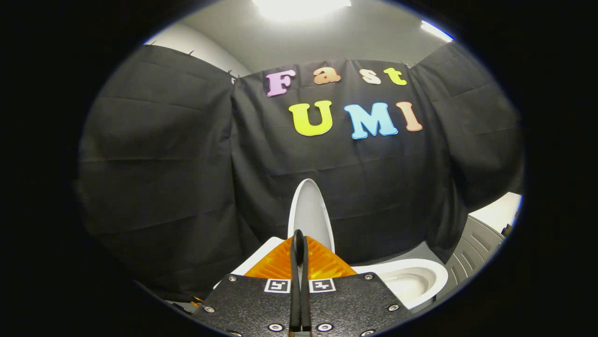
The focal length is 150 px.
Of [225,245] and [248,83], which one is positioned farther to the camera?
[248,83]

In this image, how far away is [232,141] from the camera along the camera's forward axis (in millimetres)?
1138

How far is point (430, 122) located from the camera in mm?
927

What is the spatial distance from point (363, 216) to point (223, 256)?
42.12 inches

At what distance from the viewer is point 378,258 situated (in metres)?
1.06

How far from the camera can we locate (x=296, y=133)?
42.88 inches

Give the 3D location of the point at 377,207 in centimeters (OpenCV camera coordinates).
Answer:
(54.1, 28.1, 102.4)

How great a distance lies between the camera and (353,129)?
104.1 centimetres

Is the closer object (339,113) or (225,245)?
(225,245)

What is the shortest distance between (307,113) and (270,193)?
749 mm

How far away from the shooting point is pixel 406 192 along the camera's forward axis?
1.00 m

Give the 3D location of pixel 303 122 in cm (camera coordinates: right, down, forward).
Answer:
(-0.7, -44.6, 108.6)

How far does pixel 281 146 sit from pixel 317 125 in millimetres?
321

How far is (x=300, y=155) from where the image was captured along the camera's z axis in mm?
1085

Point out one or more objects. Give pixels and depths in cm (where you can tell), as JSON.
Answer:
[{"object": "black cloth wall", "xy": [177, 186], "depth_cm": 65.4}, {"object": "open bowl", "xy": [411, 281]}, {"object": "toilet lid", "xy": [309, 212]}]

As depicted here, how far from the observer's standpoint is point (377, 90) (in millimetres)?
1017

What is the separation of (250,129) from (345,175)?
820 mm
